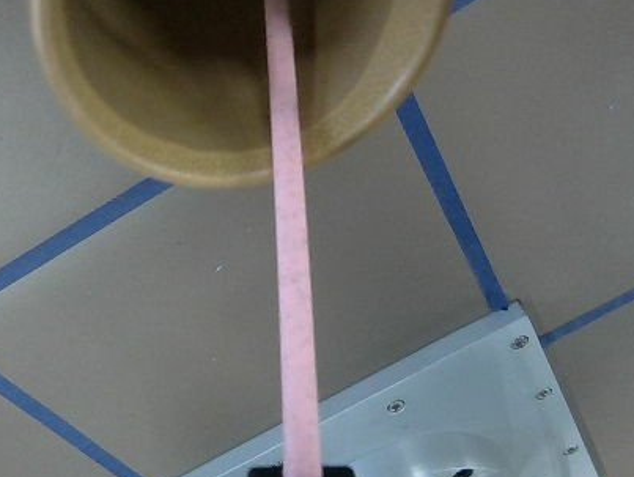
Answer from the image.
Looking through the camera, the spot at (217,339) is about 380 millimeters away.
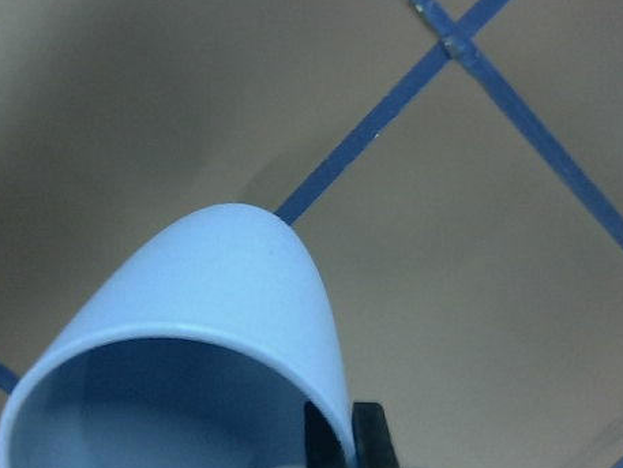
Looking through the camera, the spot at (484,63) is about 278 millimeters away.
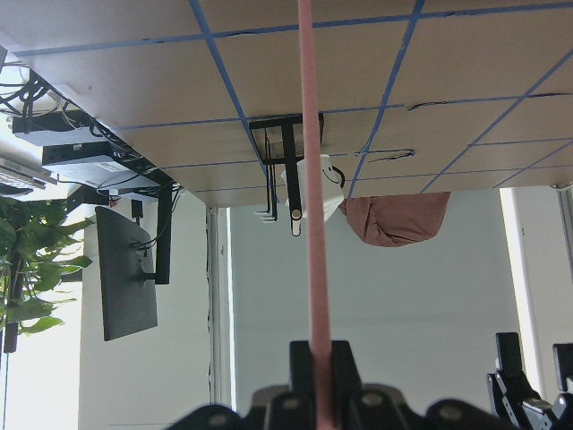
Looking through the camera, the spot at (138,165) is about 1025 millimeters away.
